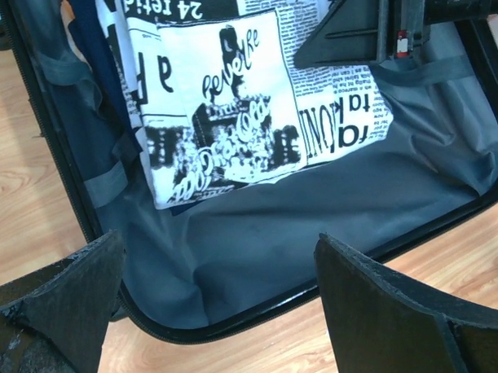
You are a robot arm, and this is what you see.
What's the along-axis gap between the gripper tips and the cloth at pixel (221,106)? 16.8 cm.
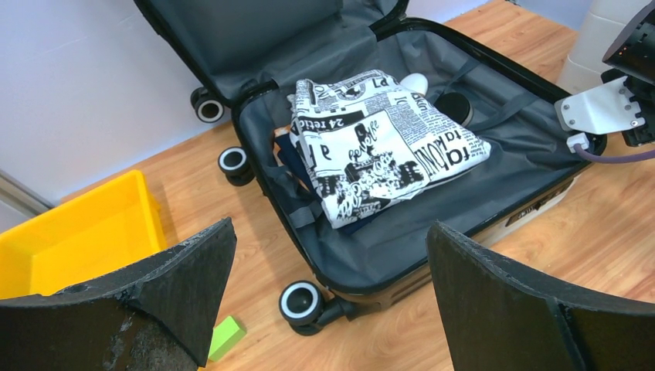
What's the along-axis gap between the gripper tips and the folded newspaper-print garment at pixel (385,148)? 25.4 cm.
